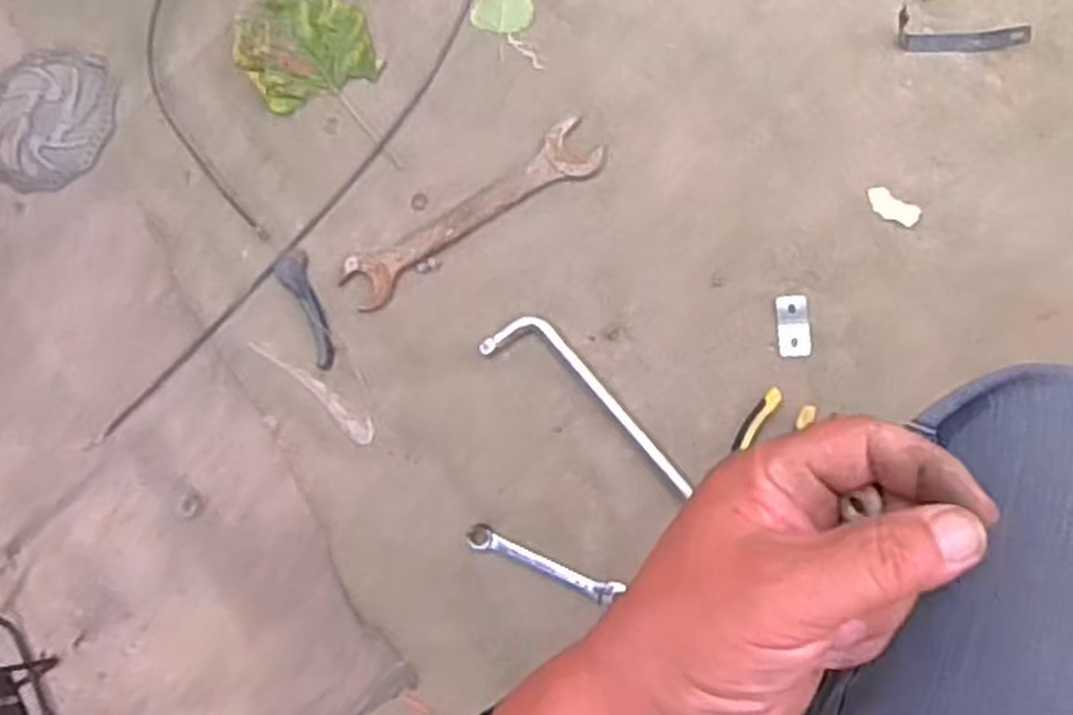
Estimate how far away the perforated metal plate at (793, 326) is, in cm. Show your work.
Edge pixels: (791, 295), (795, 358)
Physical size parallel to the image plane ≈ 5.5 cm
Size in pixels = √((795 - 791)² + (358 - 295)²) = 63 px
Focal length ≈ 920 px
Depth = focal length · physical size / size in pixels = 920 · 5.5 / 63 = 80.3 cm
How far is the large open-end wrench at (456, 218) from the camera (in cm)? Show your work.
Edge pixels: (357, 306), (605, 146)
Physical size parallel to the image plane ≈ 27.3 cm
Size in pixels = √((605 - 357)² + (306 - 146)²) = 295 px
Depth = focal length · physical size / size in pixels = 920 · 27.3 / 295 = 85.1 cm
